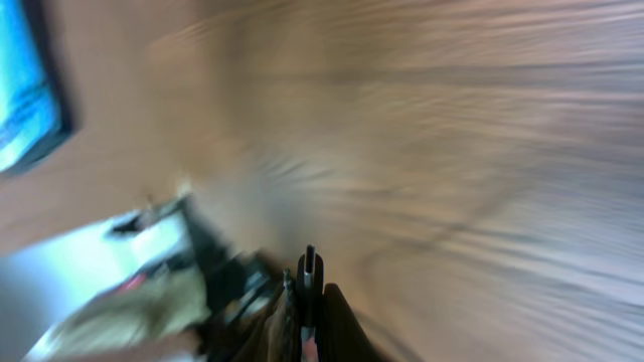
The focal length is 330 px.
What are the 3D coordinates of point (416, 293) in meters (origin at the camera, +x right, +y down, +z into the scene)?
(0.080, 0.094, 0.268)

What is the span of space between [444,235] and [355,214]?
0.090 metres

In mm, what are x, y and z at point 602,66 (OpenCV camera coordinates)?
(115, -46, 131)

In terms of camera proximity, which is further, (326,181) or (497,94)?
(326,181)

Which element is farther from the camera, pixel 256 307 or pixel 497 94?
pixel 256 307

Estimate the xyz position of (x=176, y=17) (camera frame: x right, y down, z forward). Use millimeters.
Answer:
(-213, -242, 483)

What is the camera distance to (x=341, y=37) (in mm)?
237

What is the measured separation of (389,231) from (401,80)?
0.400 feet

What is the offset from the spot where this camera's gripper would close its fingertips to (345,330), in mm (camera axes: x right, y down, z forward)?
(6, -4, -29)

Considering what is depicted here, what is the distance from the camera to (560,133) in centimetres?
15.0

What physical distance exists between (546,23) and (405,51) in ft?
0.251

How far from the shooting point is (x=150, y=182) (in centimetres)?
78.9

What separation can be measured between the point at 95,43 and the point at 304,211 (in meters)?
0.621

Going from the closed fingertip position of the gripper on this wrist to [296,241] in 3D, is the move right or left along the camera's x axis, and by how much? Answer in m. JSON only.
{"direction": "left", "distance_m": 0.029}

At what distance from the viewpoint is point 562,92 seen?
0.472 ft

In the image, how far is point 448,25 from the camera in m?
0.174

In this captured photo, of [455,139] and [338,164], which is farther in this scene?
[338,164]

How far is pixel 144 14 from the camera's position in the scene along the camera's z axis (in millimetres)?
609

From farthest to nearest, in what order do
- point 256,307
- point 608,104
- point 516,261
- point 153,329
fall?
point 153,329 → point 256,307 → point 516,261 → point 608,104

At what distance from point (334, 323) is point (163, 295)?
68.18 inches

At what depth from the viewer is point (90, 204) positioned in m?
0.718

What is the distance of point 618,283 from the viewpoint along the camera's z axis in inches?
6.00

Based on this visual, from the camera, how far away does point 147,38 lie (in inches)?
25.47

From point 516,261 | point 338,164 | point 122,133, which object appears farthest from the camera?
point 122,133

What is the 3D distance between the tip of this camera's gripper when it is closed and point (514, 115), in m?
0.137

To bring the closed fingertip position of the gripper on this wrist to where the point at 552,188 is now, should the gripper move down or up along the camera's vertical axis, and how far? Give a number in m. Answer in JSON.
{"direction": "up", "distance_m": 0.030}

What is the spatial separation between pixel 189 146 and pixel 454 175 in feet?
1.932
